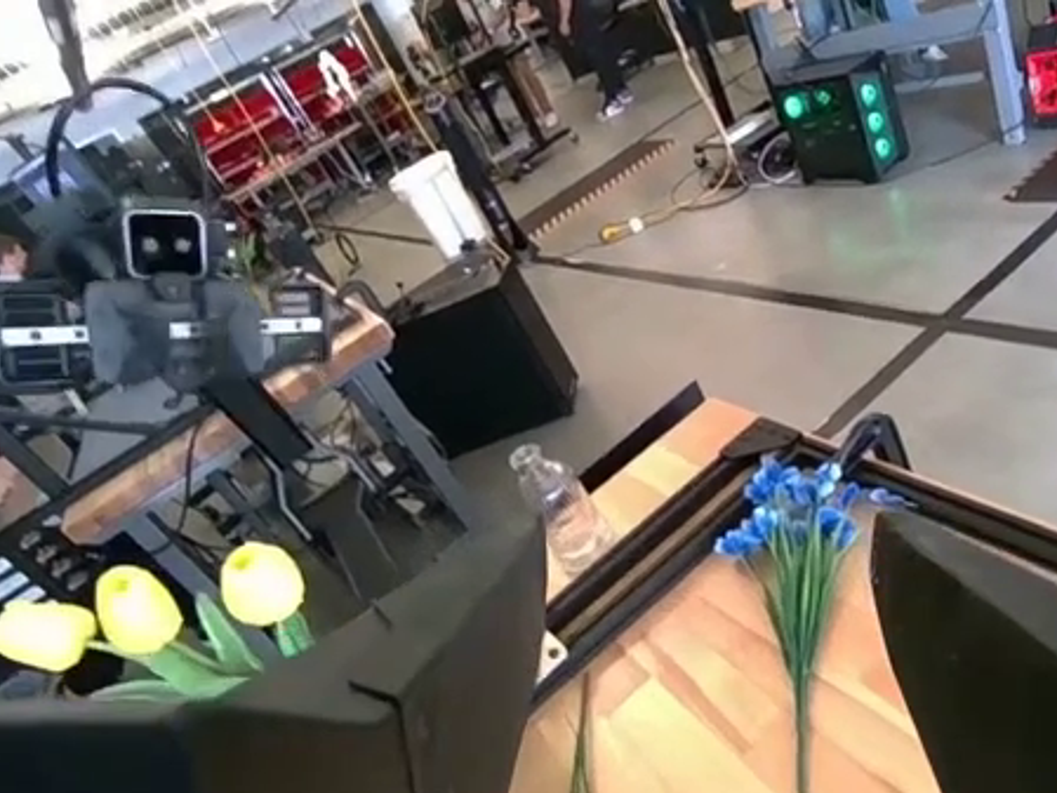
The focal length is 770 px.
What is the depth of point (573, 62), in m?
5.55
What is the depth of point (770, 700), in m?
0.55
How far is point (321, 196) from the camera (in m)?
5.31
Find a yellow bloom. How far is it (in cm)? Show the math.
Location: (135, 603)
Edge pixels: (104, 575), (163, 646)
Span in pixels = √((163 - 104)² + (646 - 575)²) = 92 px
True span ≈ 4.5 cm
Distance from the camera = focal length × true span / span in pixels = 770 × 4.5 / 92 = 37.7 cm
